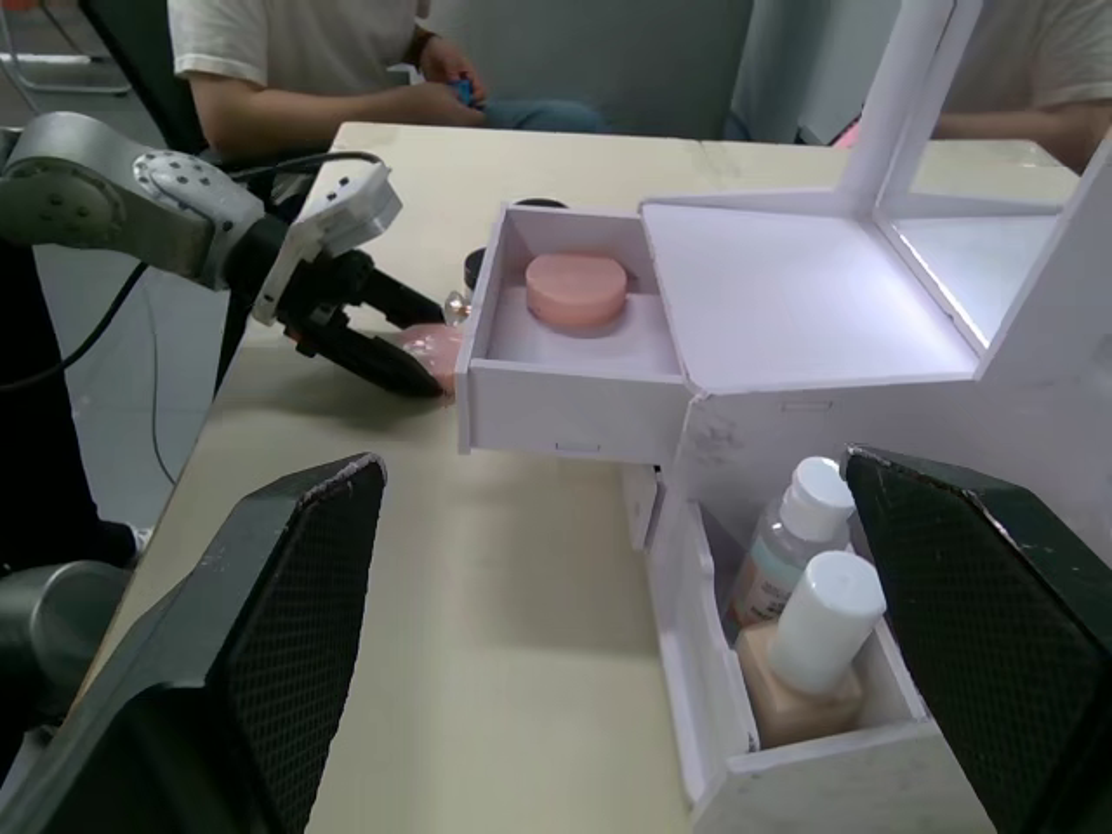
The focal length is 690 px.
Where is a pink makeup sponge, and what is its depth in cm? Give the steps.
Pixel: (574, 291)
Endpoints: (527, 291), (626, 291)
Size in the image = 626 − 527 = 99 px
Physical size ≈ 5.0 cm
Distance from the camera = focal length × physical size / size in the image = 690 × 5.0 / 99 = 34.8 cm
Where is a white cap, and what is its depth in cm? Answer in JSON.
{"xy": [836, 607], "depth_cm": 19.6}
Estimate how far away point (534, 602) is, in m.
0.307
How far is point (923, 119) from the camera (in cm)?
35.0
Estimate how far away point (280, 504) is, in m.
0.075
